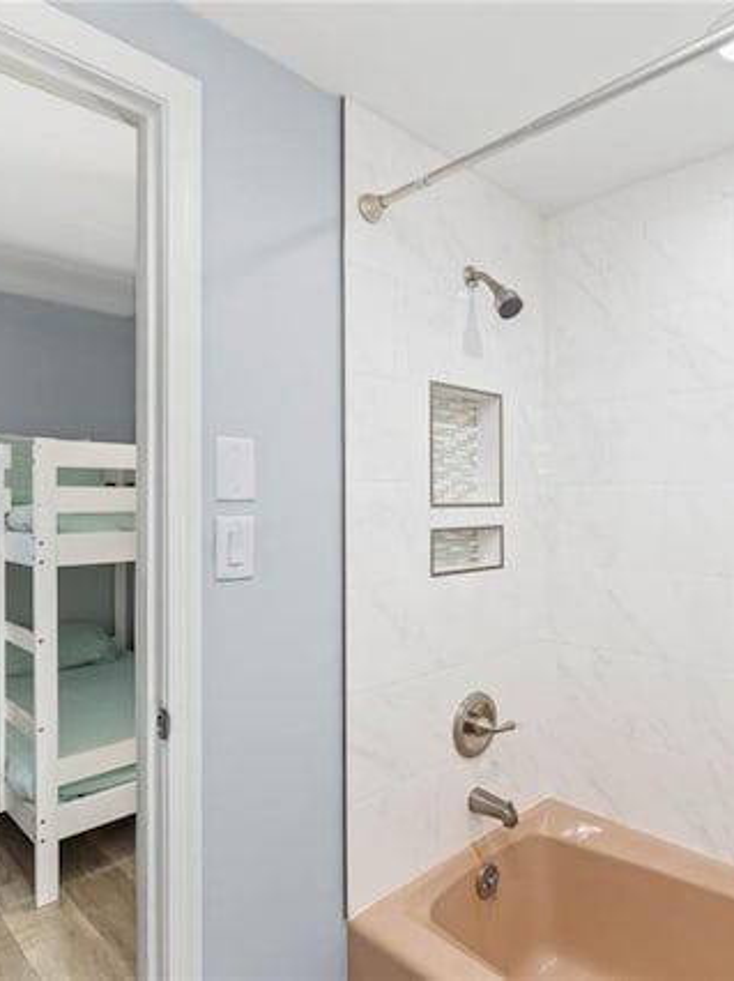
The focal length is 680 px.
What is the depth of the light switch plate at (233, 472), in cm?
128.5
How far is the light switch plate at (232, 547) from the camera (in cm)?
128.3
